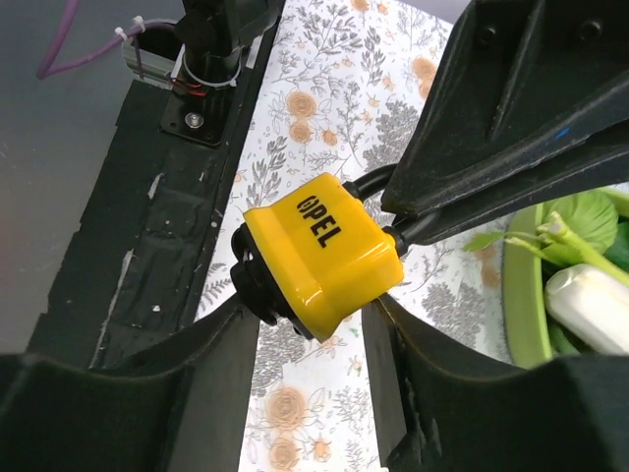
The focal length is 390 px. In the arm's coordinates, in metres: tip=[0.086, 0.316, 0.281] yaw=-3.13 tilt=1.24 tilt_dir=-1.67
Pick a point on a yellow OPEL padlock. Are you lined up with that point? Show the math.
Yellow OPEL padlock: pixel (315, 258)
Spot straight below the gripper: (311, 289)
Gap right in the picture ≈ -0.011 m
Gap up in the picture ≈ -0.001 m
Picture right, in the arm's axes = (cos(yaw), sin(yaw)) = (cos(-3.13), sin(-3.13)) = (-1.000, -0.012)
Picture up, in the arm's axes = (-sin(yaw), cos(yaw)) = (0.012, -1.000)
Move = gap right × picture right + gap up × picture up = -0.011 × (-1.000, -0.012) + (-0.001) × (0.012, -1.000) = (0.011, 0.001) m
Target = tip + move = (0.086, 0.316) + (0.011, 0.001) = (0.097, 0.317) m
Length of the move = √(0.011² + 0.001²) = 0.011 m
Lined up (within 0.02 m)? 0.011 < 0.02, so yes
